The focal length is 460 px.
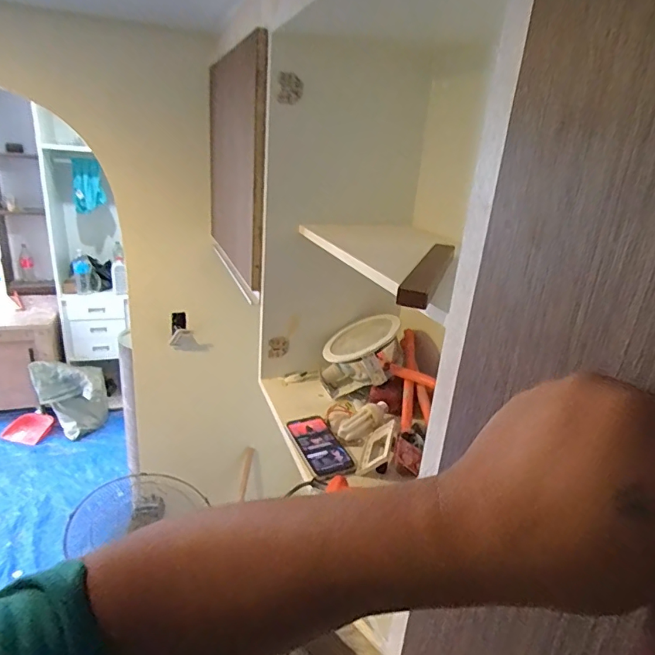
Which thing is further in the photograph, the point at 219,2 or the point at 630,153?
the point at 219,2

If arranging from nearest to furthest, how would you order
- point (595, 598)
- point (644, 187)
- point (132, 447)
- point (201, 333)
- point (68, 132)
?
point (595, 598) < point (644, 187) < point (201, 333) < point (132, 447) < point (68, 132)

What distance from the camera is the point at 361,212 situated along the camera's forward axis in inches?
38.52

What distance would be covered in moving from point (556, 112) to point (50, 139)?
9.022 ft

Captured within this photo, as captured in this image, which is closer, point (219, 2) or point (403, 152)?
point (403, 152)

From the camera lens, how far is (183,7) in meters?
1.145

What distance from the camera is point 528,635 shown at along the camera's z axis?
290mm

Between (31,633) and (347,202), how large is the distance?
0.868 m

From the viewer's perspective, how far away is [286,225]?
0.946 meters

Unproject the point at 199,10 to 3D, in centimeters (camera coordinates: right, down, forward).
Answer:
(-32.5, -80.5, 117.7)

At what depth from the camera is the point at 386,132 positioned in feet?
3.050

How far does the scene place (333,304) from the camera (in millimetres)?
1039

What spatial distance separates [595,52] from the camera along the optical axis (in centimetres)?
22.6

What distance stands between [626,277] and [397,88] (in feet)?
2.650

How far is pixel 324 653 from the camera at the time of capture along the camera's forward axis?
1045 millimetres

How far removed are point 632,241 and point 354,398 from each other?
80.9 cm

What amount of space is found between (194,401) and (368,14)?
1440 mm

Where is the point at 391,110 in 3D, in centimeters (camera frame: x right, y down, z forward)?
(12.5, -42.6, 91.0)

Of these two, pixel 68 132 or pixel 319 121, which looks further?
pixel 68 132

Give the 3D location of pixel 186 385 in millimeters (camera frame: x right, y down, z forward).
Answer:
(-545, 226, 1793)

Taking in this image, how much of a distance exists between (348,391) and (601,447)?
861 mm

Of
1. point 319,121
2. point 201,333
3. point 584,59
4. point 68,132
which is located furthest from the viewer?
point 68,132

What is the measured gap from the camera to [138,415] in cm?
178.2
